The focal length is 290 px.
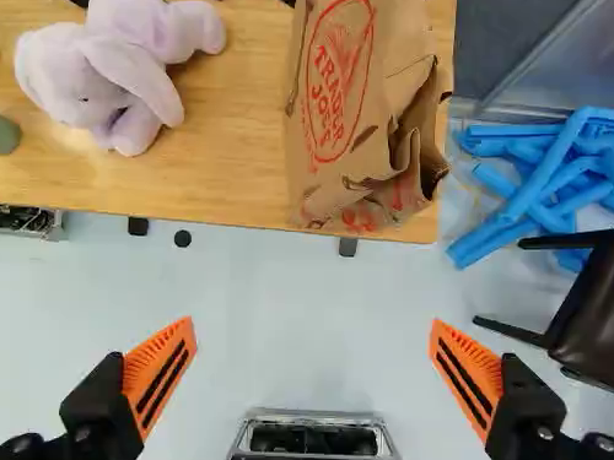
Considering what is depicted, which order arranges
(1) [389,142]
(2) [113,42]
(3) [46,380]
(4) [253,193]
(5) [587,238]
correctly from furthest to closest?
(3) [46,380]
(5) [587,238]
(4) [253,193]
(2) [113,42]
(1) [389,142]

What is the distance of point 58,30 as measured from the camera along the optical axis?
38.8 cm

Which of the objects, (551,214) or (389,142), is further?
(551,214)

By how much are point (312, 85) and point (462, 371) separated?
42.0cm

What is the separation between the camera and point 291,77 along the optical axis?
0.493 metres

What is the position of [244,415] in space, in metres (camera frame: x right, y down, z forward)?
(-0.258, 0.768, 1.142)

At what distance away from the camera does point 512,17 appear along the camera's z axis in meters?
0.806

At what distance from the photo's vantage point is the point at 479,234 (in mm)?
1172

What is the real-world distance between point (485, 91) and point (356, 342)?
3.590 feet

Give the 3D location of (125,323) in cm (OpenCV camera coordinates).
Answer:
(-75.7, 39.0, 120.4)

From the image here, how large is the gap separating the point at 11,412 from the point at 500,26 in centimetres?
227.0

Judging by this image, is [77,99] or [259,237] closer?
[77,99]

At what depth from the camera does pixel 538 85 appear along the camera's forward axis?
1.058 meters

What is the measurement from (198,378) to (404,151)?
128.1 cm

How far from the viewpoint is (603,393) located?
1127 mm

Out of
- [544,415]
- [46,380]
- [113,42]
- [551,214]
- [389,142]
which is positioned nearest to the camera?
[544,415]

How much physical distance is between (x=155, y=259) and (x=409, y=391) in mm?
1205

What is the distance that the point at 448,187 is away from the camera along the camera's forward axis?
4.153 feet

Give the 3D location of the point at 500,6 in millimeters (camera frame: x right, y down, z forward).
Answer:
(500, -576, 781)

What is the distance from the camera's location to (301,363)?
3.835ft

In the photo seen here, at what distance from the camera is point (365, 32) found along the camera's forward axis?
1.029 ft

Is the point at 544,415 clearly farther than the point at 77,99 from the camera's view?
No

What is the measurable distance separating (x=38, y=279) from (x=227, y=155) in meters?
1.246
